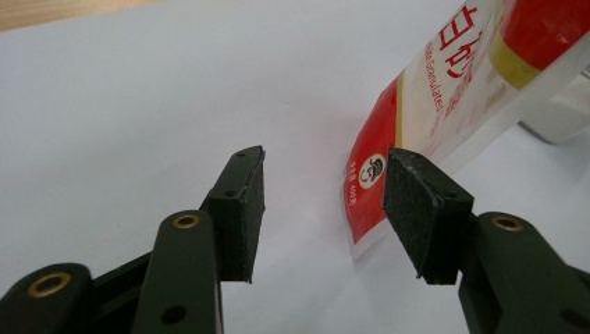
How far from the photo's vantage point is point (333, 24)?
1.057 ft

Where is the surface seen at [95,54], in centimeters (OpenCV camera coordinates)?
(-15.5, -8.7, 23.2)

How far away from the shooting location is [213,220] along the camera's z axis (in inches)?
2.99

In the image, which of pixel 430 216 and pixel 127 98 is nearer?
pixel 430 216

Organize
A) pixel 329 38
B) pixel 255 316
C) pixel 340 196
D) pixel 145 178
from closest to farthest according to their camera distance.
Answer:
pixel 255 316, pixel 145 178, pixel 340 196, pixel 329 38

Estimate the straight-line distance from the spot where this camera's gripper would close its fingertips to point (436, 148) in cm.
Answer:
4.5

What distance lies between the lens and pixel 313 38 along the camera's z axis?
302 millimetres

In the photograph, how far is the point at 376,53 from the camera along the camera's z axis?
310 millimetres

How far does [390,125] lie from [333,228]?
0.242ft

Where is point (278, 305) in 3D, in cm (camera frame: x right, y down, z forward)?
(-0.9, 7.6, 16.4)

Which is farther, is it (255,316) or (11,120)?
(11,120)

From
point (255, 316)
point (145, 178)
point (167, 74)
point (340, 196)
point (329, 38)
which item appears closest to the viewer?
point (255, 316)

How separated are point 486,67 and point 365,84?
0.19 meters

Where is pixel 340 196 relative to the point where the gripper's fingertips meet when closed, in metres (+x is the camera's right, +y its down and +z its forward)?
(0.021, 0.019, 0.099)

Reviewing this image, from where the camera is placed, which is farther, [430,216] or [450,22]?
[450,22]

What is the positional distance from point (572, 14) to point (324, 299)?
0.16 m

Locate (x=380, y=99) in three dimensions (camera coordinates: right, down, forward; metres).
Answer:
(0.057, -0.045, 0.201)

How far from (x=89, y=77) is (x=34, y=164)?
77mm

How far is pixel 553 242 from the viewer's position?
229 millimetres

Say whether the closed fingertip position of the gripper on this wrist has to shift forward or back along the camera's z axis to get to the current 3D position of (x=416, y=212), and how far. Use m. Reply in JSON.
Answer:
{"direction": "back", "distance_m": 0.029}

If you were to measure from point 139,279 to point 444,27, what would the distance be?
184mm

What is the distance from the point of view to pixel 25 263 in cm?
15.3

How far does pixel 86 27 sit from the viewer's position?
0.805 ft

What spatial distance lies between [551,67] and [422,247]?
0.06 m

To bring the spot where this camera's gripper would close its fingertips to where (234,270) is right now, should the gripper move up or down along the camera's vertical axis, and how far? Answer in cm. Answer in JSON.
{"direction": "down", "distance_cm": 2.6}

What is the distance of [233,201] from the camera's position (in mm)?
75

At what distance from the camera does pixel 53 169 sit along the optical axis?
180 mm
